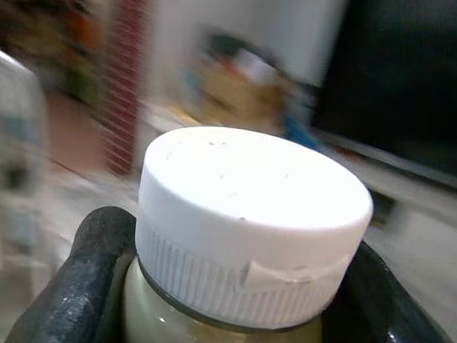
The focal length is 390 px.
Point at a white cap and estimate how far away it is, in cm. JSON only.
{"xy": [254, 222], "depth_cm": 5.5}
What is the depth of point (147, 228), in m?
0.062
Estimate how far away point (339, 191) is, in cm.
6.6
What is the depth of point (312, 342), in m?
0.069
